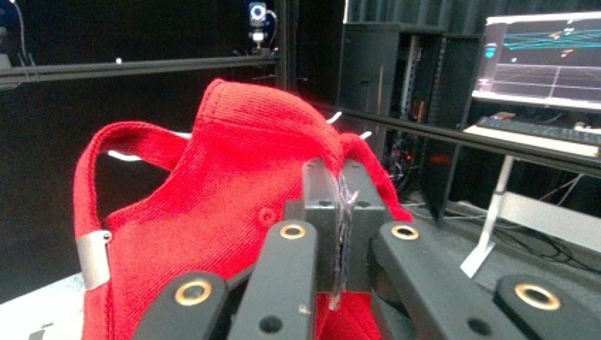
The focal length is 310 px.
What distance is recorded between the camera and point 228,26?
1278 mm

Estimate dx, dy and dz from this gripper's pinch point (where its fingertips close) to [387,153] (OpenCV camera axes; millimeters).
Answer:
(521, -103, 1749)

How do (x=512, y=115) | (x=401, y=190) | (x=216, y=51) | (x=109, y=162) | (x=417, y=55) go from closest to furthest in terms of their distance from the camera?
(x=109, y=162) < (x=216, y=51) < (x=512, y=115) < (x=417, y=55) < (x=401, y=190)

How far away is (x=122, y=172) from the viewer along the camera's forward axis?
3.893 feet

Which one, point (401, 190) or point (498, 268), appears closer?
point (498, 268)

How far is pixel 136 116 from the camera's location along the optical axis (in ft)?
3.828

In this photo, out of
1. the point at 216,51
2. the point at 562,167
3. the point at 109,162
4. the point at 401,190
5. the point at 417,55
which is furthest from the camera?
the point at 401,190

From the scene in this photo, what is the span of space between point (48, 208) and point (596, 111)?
207.6 centimetres

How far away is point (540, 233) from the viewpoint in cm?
183.6

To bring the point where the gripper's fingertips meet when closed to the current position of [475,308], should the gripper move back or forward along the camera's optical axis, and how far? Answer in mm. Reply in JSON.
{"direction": "back", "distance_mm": 62}

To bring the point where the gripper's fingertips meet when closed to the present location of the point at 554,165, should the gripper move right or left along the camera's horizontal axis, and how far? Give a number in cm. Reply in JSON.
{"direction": "right", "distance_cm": 74.0}

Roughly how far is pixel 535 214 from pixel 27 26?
82.28 inches

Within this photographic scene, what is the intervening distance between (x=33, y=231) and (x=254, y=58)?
41.11 inches

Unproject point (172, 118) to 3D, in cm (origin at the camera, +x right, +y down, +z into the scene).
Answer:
(-52.4, -21.1, 126.2)

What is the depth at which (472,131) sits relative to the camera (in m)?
1.254

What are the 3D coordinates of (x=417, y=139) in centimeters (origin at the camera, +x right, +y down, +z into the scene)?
(77.6, -19.9, 203.2)

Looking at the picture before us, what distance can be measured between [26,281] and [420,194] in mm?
2158

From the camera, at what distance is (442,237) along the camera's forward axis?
5.907 ft

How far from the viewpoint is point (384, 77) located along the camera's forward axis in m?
1.519

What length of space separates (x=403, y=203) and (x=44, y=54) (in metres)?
2.016

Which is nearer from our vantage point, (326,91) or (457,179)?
(326,91)

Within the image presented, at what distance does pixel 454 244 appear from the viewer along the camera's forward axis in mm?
1746

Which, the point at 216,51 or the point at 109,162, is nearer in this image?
the point at 109,162

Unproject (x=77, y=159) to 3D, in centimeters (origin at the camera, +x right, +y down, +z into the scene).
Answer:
(-79.2, -3.7, 108.7)

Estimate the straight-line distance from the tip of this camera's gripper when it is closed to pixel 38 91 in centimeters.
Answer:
118.7

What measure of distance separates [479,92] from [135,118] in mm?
1490

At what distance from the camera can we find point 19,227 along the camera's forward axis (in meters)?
1.038
